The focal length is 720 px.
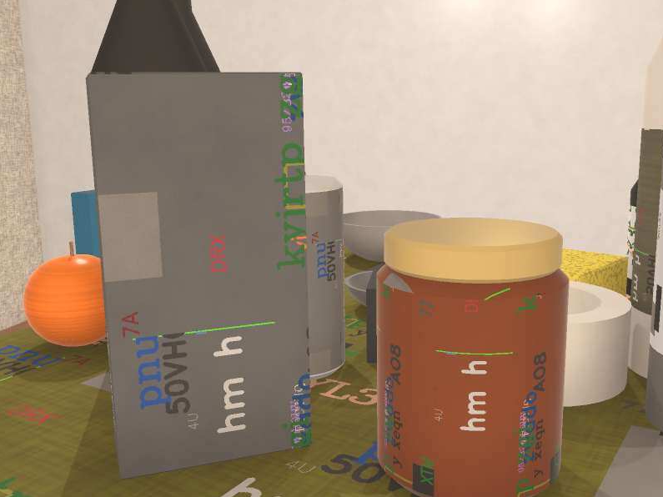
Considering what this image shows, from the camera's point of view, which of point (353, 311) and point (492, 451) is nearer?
point (492, 451)

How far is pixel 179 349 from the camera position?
329mm

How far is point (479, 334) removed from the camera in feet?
0.93

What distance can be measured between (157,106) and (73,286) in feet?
0.74

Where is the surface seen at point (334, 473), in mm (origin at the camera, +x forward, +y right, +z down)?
(334, 1, 104)

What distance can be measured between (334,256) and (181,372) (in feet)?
0.46

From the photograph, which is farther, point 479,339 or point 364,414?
point 364,414

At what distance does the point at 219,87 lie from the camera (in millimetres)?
314

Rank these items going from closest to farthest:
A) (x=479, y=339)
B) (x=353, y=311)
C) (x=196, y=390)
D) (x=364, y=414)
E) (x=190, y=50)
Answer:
(x=479, y=339), (x=196, y=390), (x=364, y=414), (x=190, y=50), (x=353, y=311)

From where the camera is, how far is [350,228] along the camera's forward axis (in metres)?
0.76

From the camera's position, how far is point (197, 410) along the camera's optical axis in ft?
1.11

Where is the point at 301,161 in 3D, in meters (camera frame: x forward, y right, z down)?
(0.333, -0.014, -0.040)

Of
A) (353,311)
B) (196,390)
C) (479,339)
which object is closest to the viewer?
(479,339)

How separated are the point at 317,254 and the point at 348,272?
0.31 meters

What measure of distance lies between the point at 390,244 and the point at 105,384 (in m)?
0.23

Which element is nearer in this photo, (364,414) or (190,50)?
(364,414)

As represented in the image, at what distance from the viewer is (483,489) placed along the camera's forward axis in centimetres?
29.5

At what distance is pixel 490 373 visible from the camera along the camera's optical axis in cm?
28.5

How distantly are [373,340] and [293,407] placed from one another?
12.9 cm

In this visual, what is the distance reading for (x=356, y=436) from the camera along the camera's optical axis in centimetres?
37.1

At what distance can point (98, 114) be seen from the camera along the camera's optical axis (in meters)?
0.30

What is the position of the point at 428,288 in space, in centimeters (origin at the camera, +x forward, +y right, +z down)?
(28.8, 3.9, 1.6)

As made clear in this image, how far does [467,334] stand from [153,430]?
152 millimetres
